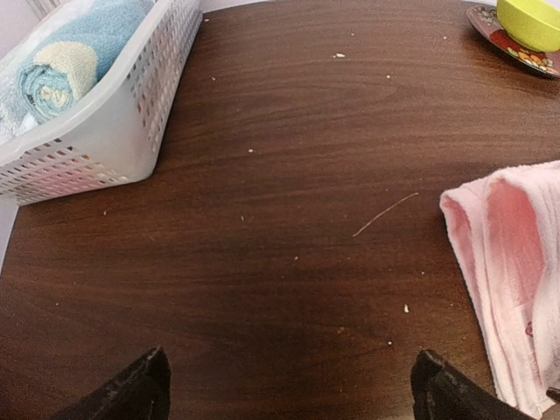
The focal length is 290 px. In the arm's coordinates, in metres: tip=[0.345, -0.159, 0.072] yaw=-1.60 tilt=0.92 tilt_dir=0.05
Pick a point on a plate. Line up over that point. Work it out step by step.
Plate: pixel (483, 17)
Spot straight below the gripper: (302, 368)
Error right in the image ≈ 0.255 m
Error up in the image ≈ 0.369 m
Image right, in the arm's axes = (cos(yaw), sin(yaw)) = (cos(-1.60), sin(-1.60)) = (-0.029, -1.000)
Image up, in the arm's axes = (-sin(yaw), cos(yaw)) = (1.000, -0.029)
Move = error right × image right + error up × image up = 0.255 × (-0.029, -1.000) + 0.369 × (1.000, -0.029) = (0.362, -0.266) m
Target = tip + move = (0.345, -0.159) + (0.362, -0.266) = (0.707, -0.425) m
Length of the move = √(0.362² + (-0.266)²) = 0.449 m
Lined up before the move (within 0.02 m)? 0.449 ≥ 0.02, so no
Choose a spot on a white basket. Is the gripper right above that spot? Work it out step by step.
White basket: pixel (103, 143)
Spot straight below the gripper: (302, 368)
Error right in the image ≈ -0.112 m
Error up in the image ≈ 0.113 m
Image right, in the arm's axes = (cos(yaw), sin(yaw)) = (cos(-1.60), sin(-1.60)) = (-0.029, -1.000)
Image up, in the arm's axes = (-sin(yaw), cos(yaw)) = (1.000, -0.029)
Move = error right × image right + error up × image up = -0.112 × (-0.029, -1.000) + 0.113 × (1.000, -0.029) = (0.116, 0.109) m
Target = tip + move = (0.345, -0.159) + (0.116, 0.109) = (0.461, -0.050) m
Length of the move = √(0.116² + 0.109²) = 0.159 m
Lined up (within 0.02 m)? 0.159 ≥ 0.02, so no
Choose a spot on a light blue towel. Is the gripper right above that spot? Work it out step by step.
Light blue towel: pixel (74, 57)
Spot straight below the gripper: (302, 368)
Error right in the image ≈ -0.111 m
Error up in the image ≈ 0.133 m
Image right, in the arm's axes = (cos(yaw), sin(yaw)) = (cos(-1.60), sin(-1.60)) = (-0.029, -1.000)
Image up, in the arm's axes = (-sin(yaw), cos(yaw)) = (1.000, -0.029)
Move = error right × image right + error up × image up = -0.111 × (-0.029, -1.000) + 0.133 × (1.000, -0.029) = (0.136, 0.107) m
Target = tip + move = (0.345, -0.159) + (0.136, 0.107) = (0.481, -0.052) m
Length of the move = √(0.136² + 0.107²) = 0.173 m
Lined up (within 0.02 m)? 0.173 ≥ 0.02, so no
